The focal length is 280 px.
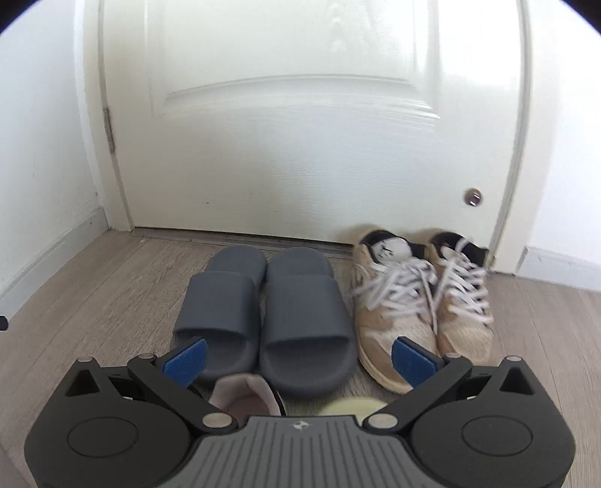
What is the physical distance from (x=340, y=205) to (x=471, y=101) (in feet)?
0.96

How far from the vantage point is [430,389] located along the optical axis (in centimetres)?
6.9

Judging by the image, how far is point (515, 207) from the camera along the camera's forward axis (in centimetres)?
38.0

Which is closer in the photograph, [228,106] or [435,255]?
[435,255]

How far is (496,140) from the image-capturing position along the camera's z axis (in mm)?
333

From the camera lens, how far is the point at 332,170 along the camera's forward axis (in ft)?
1.48

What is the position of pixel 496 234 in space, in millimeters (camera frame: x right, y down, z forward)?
(361, -70, 424)

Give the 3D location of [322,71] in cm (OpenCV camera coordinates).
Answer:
(3.4, -30.8, 35.0)

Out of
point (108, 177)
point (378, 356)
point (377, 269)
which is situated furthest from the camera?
point (108, 177)

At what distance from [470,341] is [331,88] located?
40.9 centimetres

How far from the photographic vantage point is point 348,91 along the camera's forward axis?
0.36 meters

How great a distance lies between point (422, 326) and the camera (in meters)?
0.32

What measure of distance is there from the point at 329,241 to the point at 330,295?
213 millimetres

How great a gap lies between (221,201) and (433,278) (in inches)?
16.27

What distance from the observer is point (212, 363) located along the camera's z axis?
29.4cm

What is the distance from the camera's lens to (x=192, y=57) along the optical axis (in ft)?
1.20

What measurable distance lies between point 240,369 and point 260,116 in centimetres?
39.0

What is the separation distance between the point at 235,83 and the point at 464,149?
391mm

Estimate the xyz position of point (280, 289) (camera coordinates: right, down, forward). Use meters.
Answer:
(-0.026, 0.021, 0.353)

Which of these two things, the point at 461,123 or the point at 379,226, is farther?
the point at 379,226

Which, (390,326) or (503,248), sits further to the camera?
(503,248)

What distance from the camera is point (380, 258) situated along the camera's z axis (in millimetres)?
378

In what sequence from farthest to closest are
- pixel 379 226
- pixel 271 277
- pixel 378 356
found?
pixel 379 226, pixel 271 277, pixel 378 356
